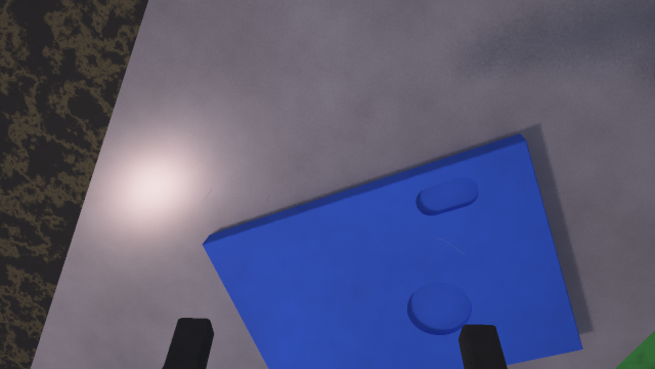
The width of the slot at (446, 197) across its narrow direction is 15 mm.
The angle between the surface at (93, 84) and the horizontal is 0°.
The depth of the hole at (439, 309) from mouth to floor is 4 mm.
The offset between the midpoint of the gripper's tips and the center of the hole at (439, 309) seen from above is 83 mm.
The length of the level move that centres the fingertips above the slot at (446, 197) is 43 mm.
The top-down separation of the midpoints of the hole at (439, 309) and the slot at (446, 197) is 66 mm.
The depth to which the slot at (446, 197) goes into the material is 4 mm.
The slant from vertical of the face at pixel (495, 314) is 90°.
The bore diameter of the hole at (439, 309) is 34 mm.
